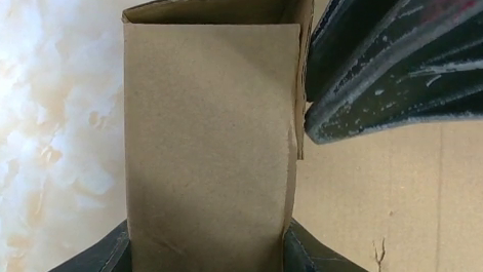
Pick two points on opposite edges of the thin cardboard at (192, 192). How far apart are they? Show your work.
True size: about 4.7 cm
Edges: (127, 192), (293, 192)
Apparent size = 293 - 127 = 166 px
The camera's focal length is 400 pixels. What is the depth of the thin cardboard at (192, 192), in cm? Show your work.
Depth = focal length * true size / apparent size = 400 * 4.7 / 166 = 11.3 cm
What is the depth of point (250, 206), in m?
0.11
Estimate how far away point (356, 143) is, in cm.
20.6
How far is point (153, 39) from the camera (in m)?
0.11
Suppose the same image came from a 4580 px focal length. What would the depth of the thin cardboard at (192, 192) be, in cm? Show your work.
Depth = focal length * true size / apparent size = 4580 * 4.7 / 166 = 129.7 cm
